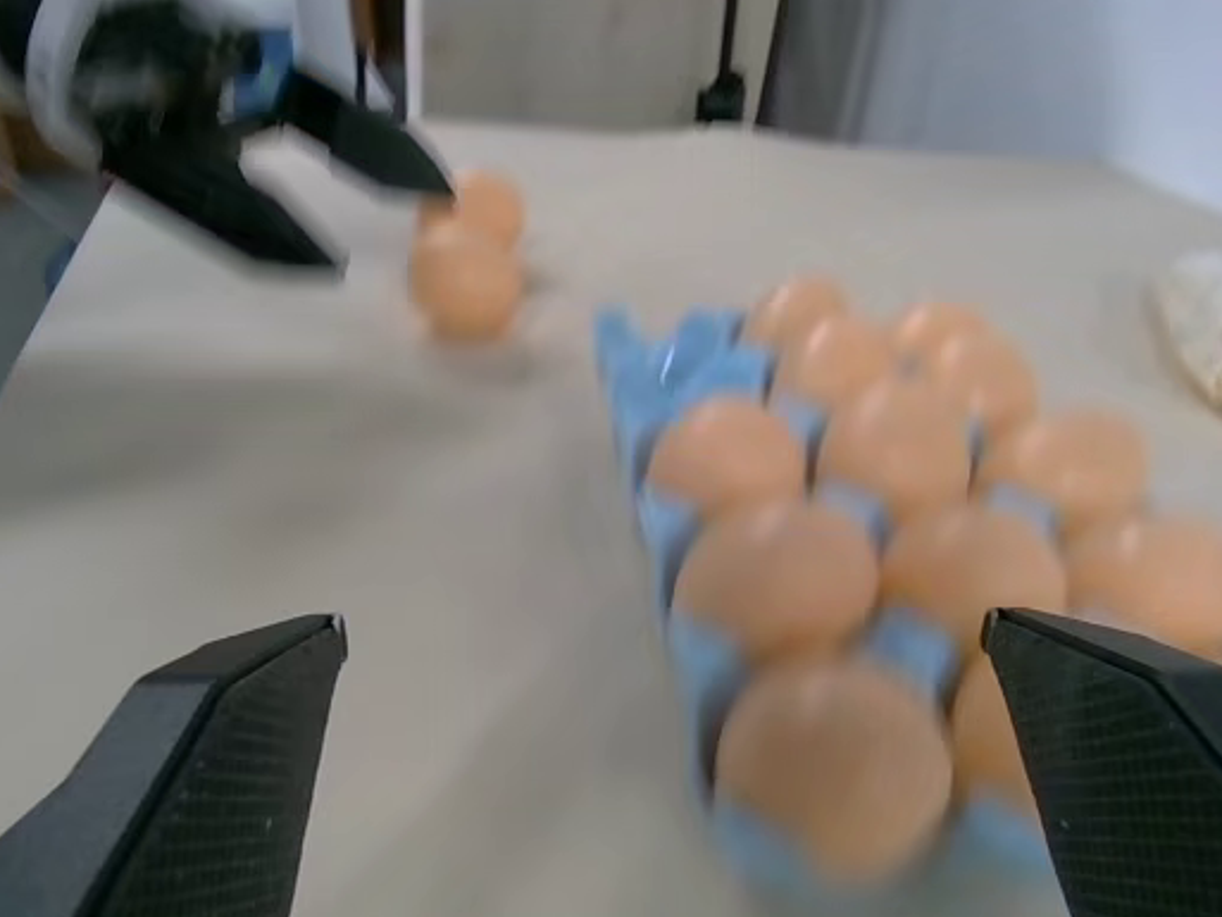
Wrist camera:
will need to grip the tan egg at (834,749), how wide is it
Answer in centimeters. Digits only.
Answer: 4.0
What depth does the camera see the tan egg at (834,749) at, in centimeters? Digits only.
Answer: 16.1
